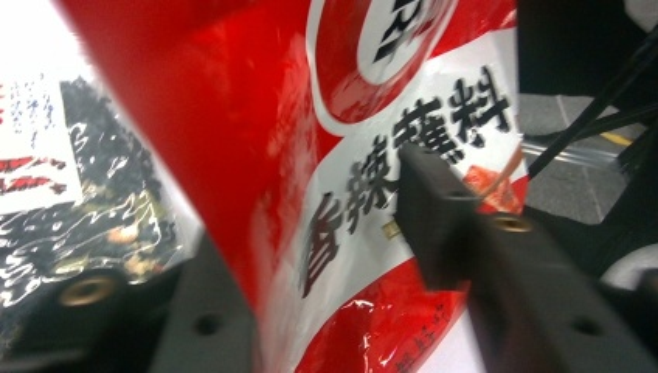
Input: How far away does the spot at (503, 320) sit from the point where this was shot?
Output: ~0.066 m
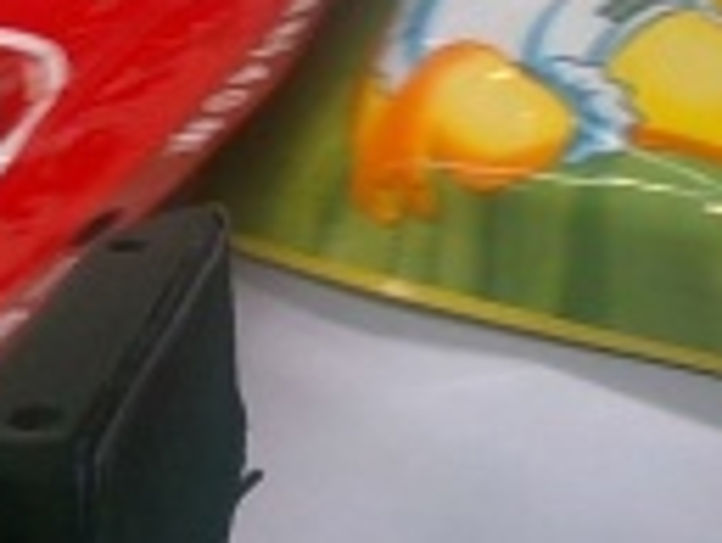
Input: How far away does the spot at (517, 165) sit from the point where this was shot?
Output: ~0.159 m
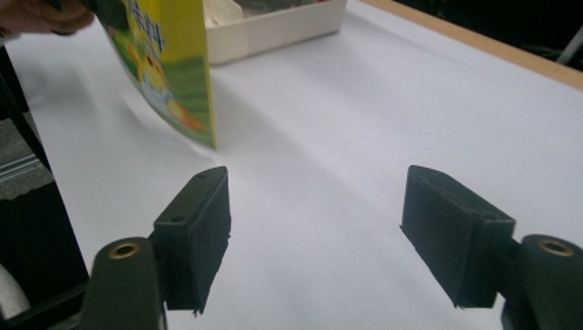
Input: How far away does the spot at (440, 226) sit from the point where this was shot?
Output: ~0.082 m
